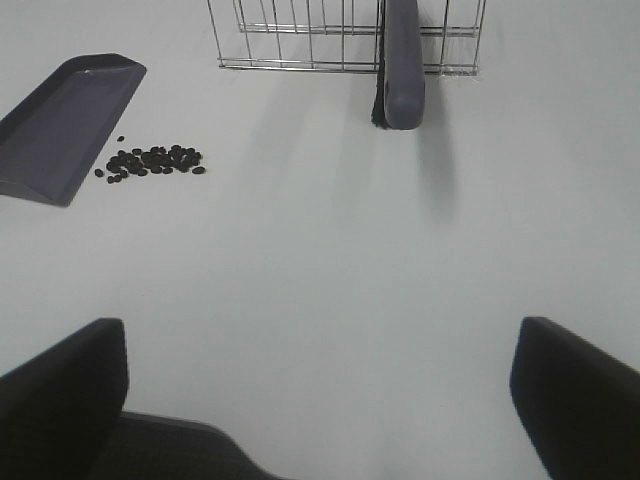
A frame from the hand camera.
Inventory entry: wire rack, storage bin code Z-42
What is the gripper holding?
The gripper isn't holding anything.
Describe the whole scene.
A pale, smooth surface fills most of the view, with a dark gripper finger at each lower corner. At the upper left, a pile of small dark pieces lies beside a dark, flat tray that looks like a dustpan. At the top, a dark tool with bristles along one side lies in front of a metal wire rack.
How far away from the viewer does the brush seen at (402, 60) sit? (in cm) Answer in JSON.
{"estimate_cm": 35.2}
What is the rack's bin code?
The rack's bin code is Z-42.
Is the surface at (538, 174) set back farther from the camera than the surface at (186, 445)? Answer in JSON.
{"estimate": true}
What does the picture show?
A pale tabletop with a scattering of small dark pieces, a dark dustpan-like tray, a dark brush-like tool and a wire rack, seen between two dark gripper fingers.
